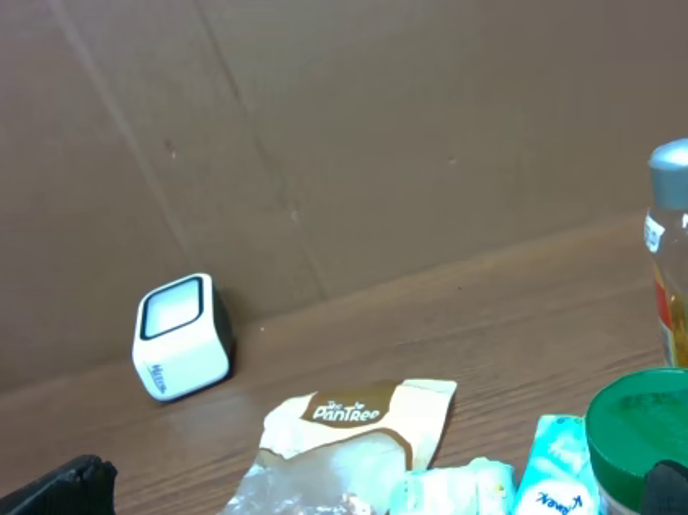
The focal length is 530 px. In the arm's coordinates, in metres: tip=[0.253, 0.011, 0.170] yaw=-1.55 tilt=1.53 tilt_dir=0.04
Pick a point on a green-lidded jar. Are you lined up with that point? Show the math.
Green-lidded jar: pixel (672, 414)
Going straight down, the gripper lands: below the picture
Error right in the picture: about 0.086 m
Error up in the picture: about 0.100 m
Picture right, in the arm's axes = (cos(yaw), sin(yaw)) = (cos(-1.55), sin(-1.55)) = (0.021, -1.000)
Picture up, in the arm's axes = (-sin(yaw), cos(yaw)) = (1.000, 0.021)
Move = error right * picture right + error up * picture up = 0.086 * (0.021, -1.000) + 0.100 * (1.000, 0.021) = (0.102, -0.084) m
Goal = tip + move = (0.253, 0.011) + (0.102, -0.084) = (0.355, -0.073) m
Distance to move = sqrt(0.102^2 + (-0.084)^2) = 0.132 m
Lined up (within 0.02 m)? 0.132 >= 0.02, so no
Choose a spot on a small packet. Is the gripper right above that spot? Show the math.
Small packet: pixel (560, 499)
Going straight down, the gripper lands: below the picture
Error right in the picture: about 0.035 m
Error up in the picture: about 0.119 m
Picture right, in the arm's axes = (cos(yaw), sin(yaw)) = (cos(-1.55), sin(-1.55)) = (0.021, -1.000)
Picture up, in the arm's axes = (-sin(yaw), cos(yaw)) = (1.000, 0.021)
Move = error right * picture right + error up * picture up = 0.035 * (0.021, -1.000) + 0.119 * (1.000, 0.021) = (0.120, -0.033) m
Goal = tip + move = (0.253, 0.011) + (0.120, -0.033) = (0.373, -0.022) m
Distance to move = sqrt(0.120^2 + (-0.033)^2) = 0.124 m
Lined up (within 0.02 m)? 0.124 >= 0.02, so no
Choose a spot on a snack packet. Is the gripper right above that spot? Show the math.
Snack packet: pixel (349, 437)
Going straight down, the gripper lands: below the picture
Error right in the picture: about -0.090 m
Error up in the picture: about 0.216 m
Picture right, in the arm's axes = (cos(yaw), sin(yaw)) = (cos(-1.55), sin(-1.55)) = (0.021, -1.000)
Picture up, in the arm's axes = (-sin(yaw), cos(yaw)) = (1.000, 0.021)
Move = error right * picture right + error up * picture up = -0.090 * (0.021, -1.000) + 0.216 * (1.000, 0.021) = (0.214, 0.095) m
Goal = tip + move = (0.253, 0.011) + (0.214, 0.095) = (0.467, 0.106) m
Distance to move = sqrt(0.214^2 + 0.095^2) = 0.234 m
Lined up (within 0.02 m)? 0.234 >= 0.02, so no
